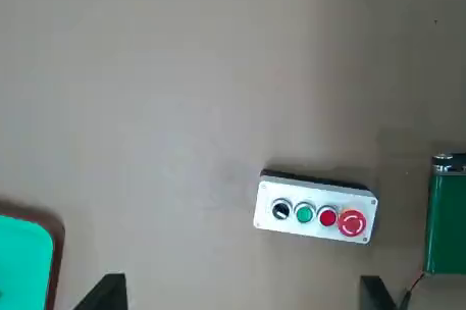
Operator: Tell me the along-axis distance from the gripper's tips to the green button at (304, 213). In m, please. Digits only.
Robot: 0.39
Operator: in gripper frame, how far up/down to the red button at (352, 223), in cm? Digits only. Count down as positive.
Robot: 9
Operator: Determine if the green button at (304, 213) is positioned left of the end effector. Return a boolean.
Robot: False
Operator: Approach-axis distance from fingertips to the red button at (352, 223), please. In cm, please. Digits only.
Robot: 38
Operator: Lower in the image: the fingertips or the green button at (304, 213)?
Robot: The fingertips
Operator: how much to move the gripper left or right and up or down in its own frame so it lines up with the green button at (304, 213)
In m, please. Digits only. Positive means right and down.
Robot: (0.05, 0.08)
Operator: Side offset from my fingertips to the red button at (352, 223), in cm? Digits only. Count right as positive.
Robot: 12
